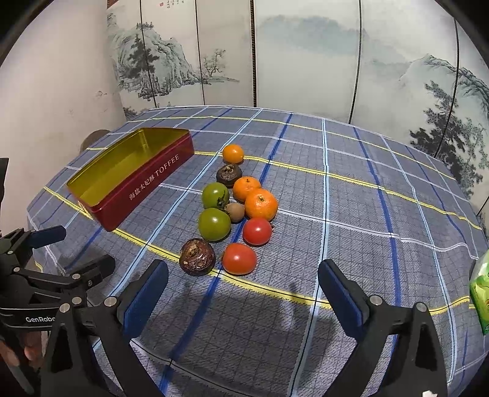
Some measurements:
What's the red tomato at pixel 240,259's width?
~33 mm

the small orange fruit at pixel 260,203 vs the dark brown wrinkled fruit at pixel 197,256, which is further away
the small orange fruit

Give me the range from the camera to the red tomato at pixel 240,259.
~171 mm

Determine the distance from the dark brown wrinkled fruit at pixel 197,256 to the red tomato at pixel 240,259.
~42 mm

